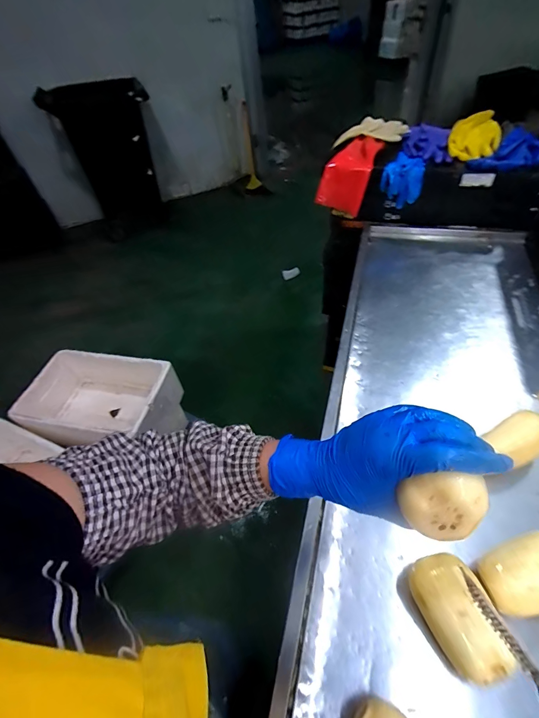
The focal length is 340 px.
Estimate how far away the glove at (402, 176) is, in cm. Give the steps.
Edges: (401, 150), (401, 209)
Real size ≈ 17.7 cm
Apparent size = 209 - 150 = 59 px
Distance = focal length × real size / apparent size = 340 × 17.7 / 59 = 102.0 cm
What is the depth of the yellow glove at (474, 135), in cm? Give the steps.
Edges: (448, 136), (501, 136)
Real size ≈ 15.1 cm
Apparent size = 501 - 448 = 53 px
Distance = focal length × real size / apparent size = 340 × 15.1 / 53 = 96.9 cm
